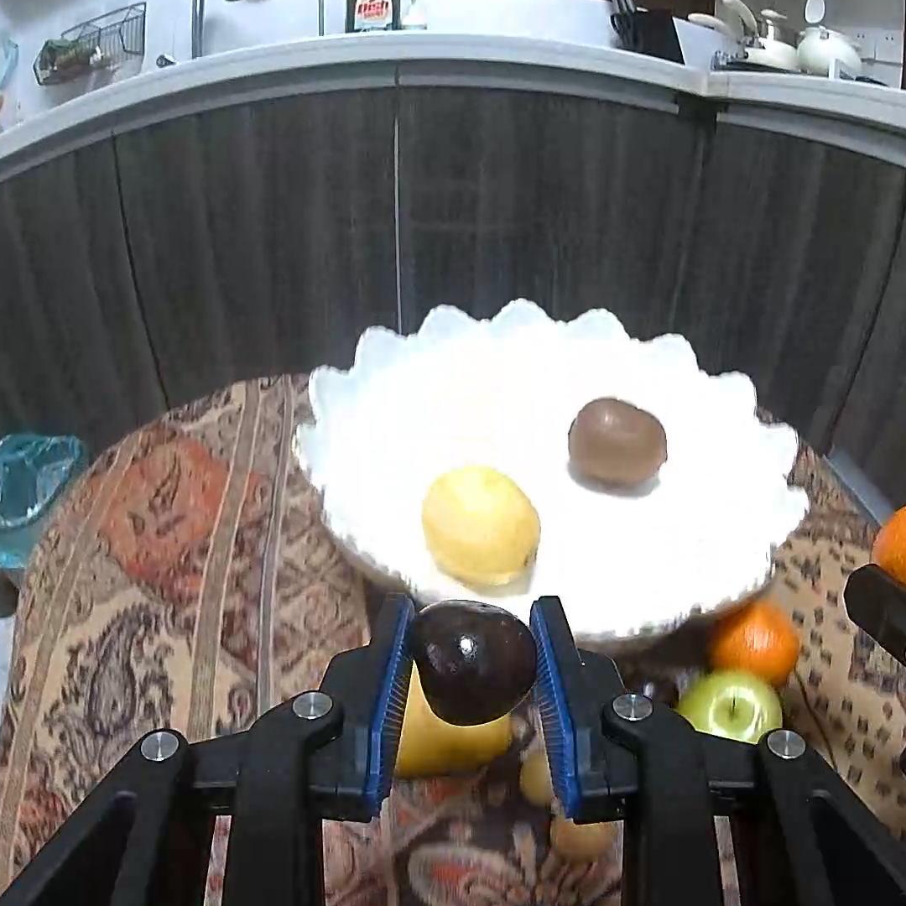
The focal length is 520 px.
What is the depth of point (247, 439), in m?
0.353
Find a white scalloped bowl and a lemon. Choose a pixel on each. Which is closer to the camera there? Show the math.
White scalloped bowl: at (493, 392), depth ≈ 38.0 cm
Lemon: at (479, 524), depth ≈ 23.4 cm
Compare the depths: 23.4 < 38.0
Closer: lemon
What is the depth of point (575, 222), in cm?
66.9
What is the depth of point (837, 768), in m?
0.172
